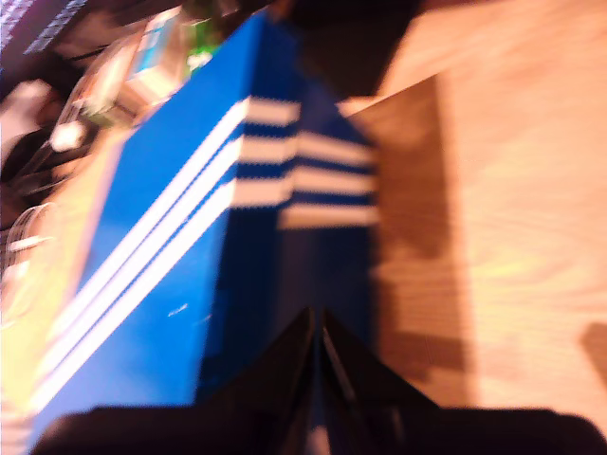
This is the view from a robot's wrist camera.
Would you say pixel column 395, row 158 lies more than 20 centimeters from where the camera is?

yes

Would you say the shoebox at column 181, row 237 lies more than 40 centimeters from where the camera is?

no

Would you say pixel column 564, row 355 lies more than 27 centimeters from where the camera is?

no

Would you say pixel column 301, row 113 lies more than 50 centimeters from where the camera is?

no

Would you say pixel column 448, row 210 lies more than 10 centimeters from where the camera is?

yes

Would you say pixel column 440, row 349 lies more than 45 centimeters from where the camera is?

no

